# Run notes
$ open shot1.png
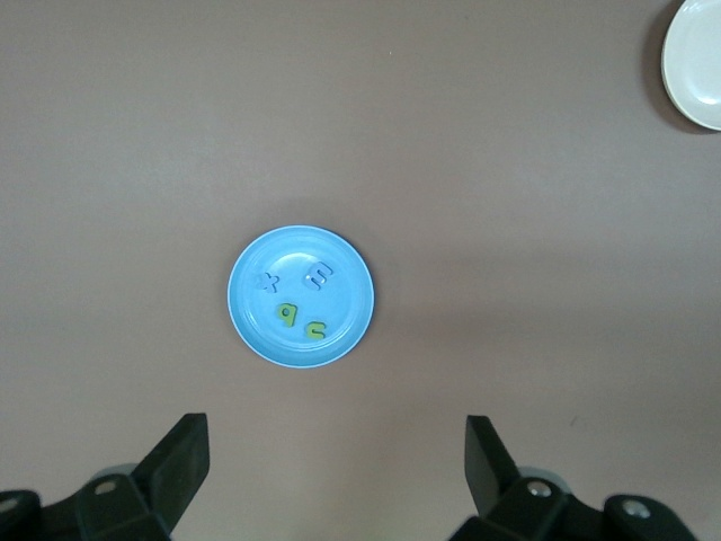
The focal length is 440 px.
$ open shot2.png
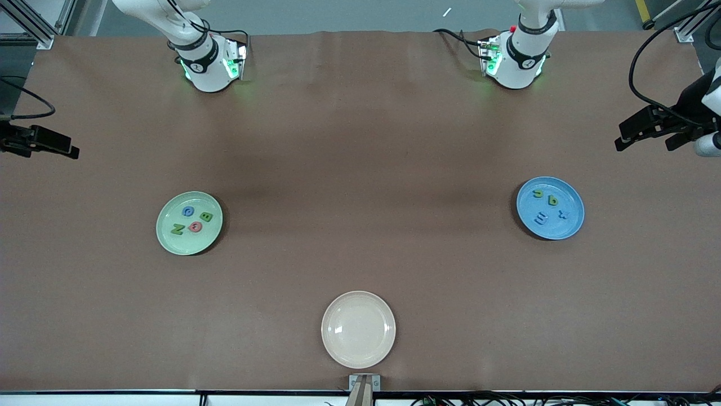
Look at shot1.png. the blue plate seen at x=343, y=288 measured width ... 20.0 centimetres.
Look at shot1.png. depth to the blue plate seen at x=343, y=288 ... 61.7 centimetres.
